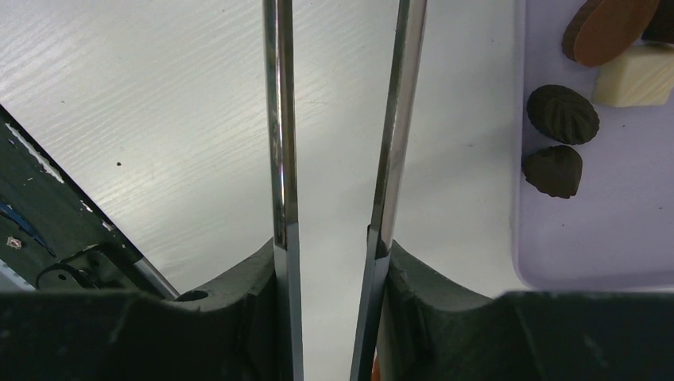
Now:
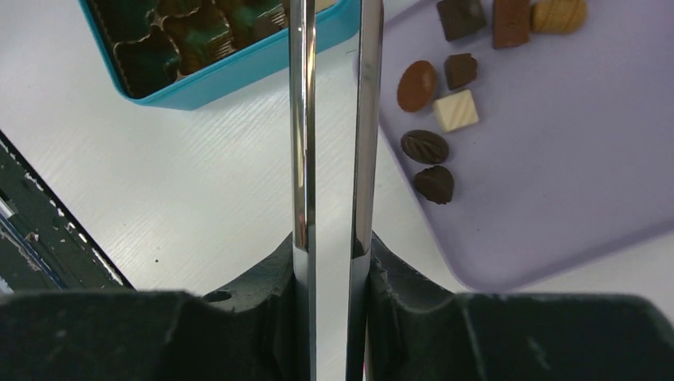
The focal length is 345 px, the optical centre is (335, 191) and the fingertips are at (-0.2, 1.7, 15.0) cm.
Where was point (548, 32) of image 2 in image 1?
out of view
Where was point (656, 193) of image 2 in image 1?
out of view
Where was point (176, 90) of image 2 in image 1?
out of view
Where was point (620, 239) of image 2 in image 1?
out of view
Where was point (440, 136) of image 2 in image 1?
[595, 110]
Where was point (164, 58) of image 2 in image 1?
out of view
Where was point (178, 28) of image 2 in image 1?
out of view
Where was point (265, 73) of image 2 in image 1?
out of view
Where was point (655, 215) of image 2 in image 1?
out of view
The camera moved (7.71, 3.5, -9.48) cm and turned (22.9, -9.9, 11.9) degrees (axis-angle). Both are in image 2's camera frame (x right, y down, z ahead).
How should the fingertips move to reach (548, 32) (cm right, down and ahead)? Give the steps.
Match in image 1: out of view, so can't triangulate
Estimated depth: about 22.7 cm
Right of the camera: about 14.2 cm
Down from the camera: about -10.6 cm
Offset = (right, down, depth) - fingertips = (14.2, -10.6, 22.7) - (-0.2, 1.7, 15.0) = (14.4, -12.3, 7.7) cm
Between the fingers? no
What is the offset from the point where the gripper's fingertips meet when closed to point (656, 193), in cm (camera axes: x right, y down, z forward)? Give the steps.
Match in image 1: out of view, so can't triangulate
Estimated depth: about 23.5 cm
Right of the camera: about 22.2 cm
Down from the camera: about 0.1 cm
Offset = (right, down, depth) - fingertips = (22.2, 0.1, 23.5) - (-0.2, 1.7, 15.0) = (22.4, -1.6, 8.5) cm
Between the fingers? no
